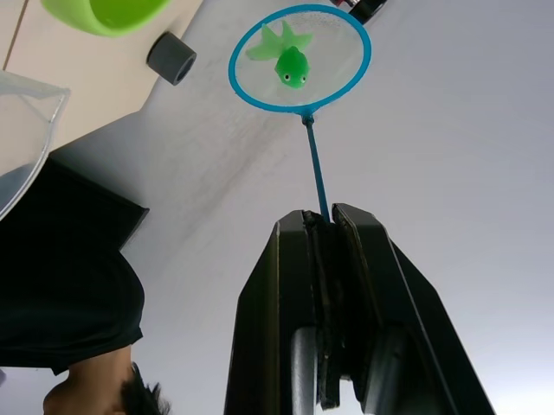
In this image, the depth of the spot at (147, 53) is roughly 51.1 cm.
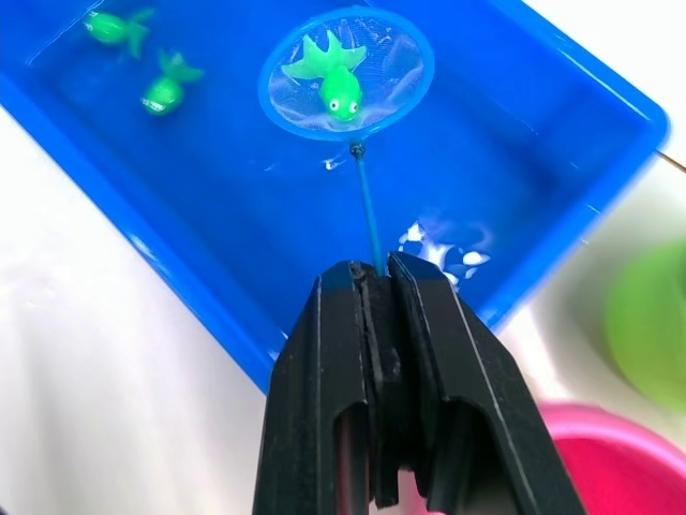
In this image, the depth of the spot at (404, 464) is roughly 6.4 cm.
